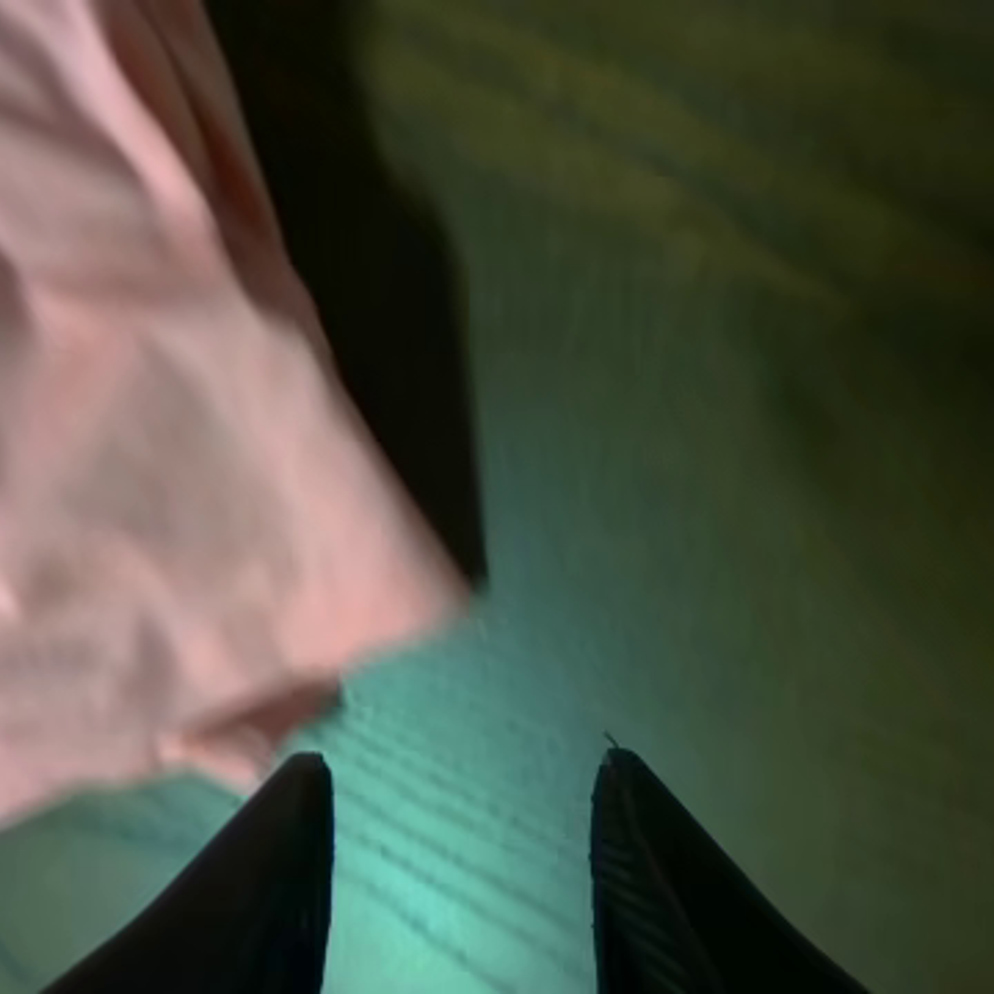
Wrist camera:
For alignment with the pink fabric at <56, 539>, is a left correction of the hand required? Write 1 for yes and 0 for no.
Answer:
1
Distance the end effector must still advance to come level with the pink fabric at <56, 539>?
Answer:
0.091 m
